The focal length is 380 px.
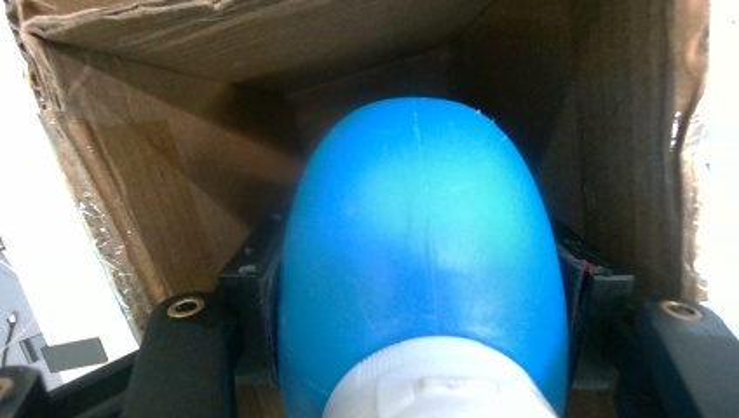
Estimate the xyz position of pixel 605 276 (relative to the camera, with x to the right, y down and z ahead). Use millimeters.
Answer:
(45, 13, 71)

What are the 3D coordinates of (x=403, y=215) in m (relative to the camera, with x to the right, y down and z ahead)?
(0.007, 0.001, 0.069)

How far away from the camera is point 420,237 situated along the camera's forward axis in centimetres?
6.8

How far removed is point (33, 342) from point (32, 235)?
0.299 feet

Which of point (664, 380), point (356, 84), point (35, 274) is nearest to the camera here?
point (664, 380)

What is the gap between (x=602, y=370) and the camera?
0.076 m

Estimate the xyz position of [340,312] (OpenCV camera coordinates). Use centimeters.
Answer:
(-0.5, 1.8, 6.7)

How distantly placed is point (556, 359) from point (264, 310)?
5.6 centimetres

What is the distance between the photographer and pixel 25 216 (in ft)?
0.850

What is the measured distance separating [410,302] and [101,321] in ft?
0.998

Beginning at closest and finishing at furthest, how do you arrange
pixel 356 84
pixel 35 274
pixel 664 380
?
pixel 664 380
pixel 356 84
pixel 35 274

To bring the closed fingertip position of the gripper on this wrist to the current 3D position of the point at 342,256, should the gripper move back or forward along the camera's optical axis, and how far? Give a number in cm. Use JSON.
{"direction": "back", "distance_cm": 4.3}

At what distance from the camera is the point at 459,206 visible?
0.070m

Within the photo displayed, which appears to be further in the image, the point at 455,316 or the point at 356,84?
the point at 356,84

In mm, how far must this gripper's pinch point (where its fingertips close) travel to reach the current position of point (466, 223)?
44

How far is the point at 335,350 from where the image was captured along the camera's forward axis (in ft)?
0.216

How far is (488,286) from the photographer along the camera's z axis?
0.218 ft

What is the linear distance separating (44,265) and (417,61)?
0.293 metres

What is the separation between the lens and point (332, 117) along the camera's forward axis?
224mm

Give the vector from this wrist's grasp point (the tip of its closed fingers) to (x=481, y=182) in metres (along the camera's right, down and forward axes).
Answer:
(0.011, -0.012, -0.040)

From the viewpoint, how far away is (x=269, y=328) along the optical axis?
0.075 m

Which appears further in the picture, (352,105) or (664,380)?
(352,105)

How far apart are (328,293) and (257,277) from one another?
1.4 cm

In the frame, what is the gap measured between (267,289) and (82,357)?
30.9 centimetres

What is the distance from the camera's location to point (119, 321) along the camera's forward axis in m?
0.279

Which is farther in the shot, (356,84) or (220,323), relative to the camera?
(356,84)

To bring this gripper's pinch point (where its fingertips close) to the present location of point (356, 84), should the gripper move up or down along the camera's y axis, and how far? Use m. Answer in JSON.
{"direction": "up", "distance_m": 0.079}
